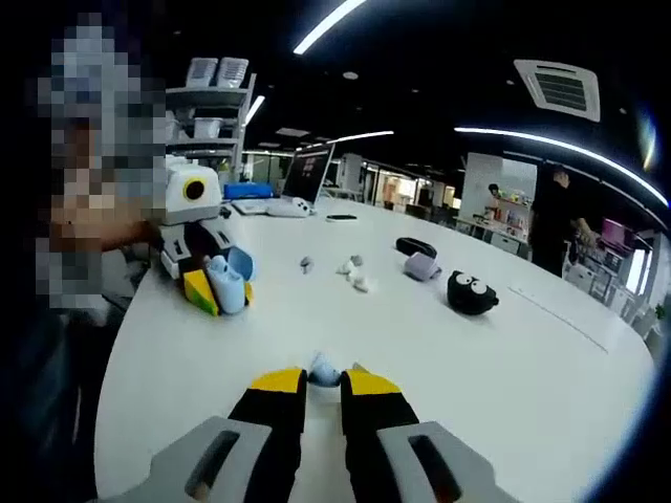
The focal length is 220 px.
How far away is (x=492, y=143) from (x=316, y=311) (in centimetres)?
509.2

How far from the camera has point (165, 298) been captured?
18.5 centimetres

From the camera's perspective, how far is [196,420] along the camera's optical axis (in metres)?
0.085

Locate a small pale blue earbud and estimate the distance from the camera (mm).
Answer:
(323, 370), 116 mm

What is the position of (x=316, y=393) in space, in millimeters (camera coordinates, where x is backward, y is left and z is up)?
(-121, 7, -80)

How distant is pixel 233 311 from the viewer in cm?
17.9

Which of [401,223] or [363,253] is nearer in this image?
[363,253]

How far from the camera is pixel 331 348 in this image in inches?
6.44

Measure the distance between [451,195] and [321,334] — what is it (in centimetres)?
591.9

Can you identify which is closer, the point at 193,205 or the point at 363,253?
the point at 193,205

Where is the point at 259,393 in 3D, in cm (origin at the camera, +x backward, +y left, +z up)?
(-7.5, 2.7, -5.2)

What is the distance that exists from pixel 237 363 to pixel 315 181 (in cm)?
71.2

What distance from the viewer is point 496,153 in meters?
3.325

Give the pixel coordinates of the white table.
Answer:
(523, 356)

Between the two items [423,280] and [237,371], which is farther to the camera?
[423,280]

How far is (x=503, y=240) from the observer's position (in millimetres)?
2026

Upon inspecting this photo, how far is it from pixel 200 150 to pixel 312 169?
206.9 cm

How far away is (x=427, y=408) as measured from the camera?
11.2cm

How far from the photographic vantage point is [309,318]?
19.8cm
